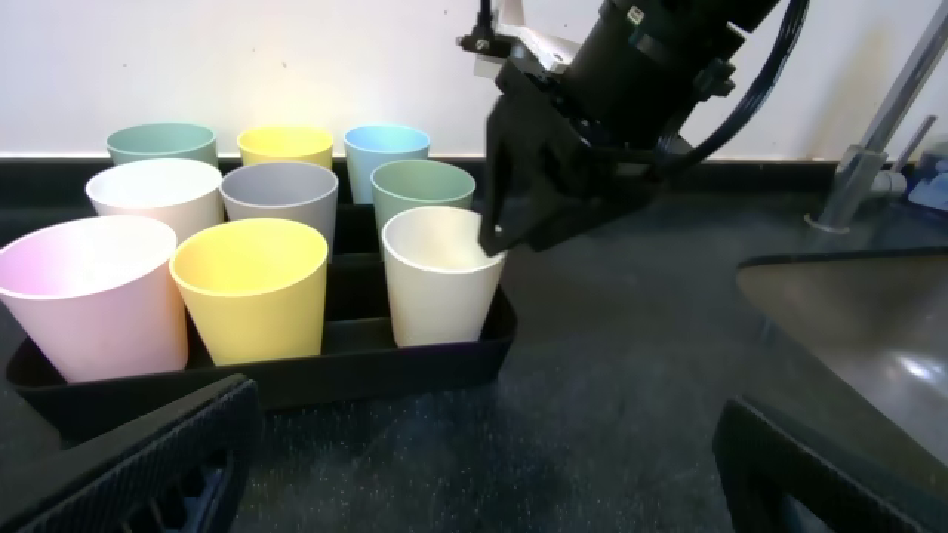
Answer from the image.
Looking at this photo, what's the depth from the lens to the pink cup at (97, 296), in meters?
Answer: 0.212 m.
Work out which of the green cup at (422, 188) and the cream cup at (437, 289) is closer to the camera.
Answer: The cream cup.
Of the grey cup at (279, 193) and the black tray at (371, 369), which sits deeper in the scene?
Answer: The grey cup.
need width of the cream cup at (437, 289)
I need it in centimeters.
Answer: 6.9 cm.
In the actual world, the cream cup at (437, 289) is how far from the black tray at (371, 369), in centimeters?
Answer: 6.1 cm.
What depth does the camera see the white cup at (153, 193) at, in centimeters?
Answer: 32.4 cm.
